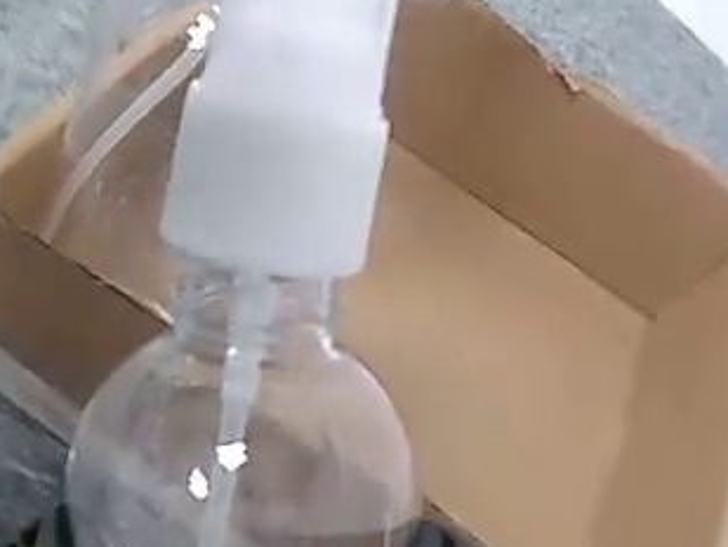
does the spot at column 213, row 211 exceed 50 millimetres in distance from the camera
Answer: Yes.
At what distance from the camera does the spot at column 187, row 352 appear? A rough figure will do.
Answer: Roughly 123 millimetres.
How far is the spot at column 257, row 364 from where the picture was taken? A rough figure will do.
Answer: Roughly 124 millimetres.
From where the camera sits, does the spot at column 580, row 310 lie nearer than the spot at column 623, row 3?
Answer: Yes.
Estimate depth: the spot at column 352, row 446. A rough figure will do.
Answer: Roughly 132 millimetres.
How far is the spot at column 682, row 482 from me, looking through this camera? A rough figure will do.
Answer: Roughly 221 millimetres.
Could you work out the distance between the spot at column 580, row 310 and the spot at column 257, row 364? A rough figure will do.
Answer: Roughly 187 millimetres.
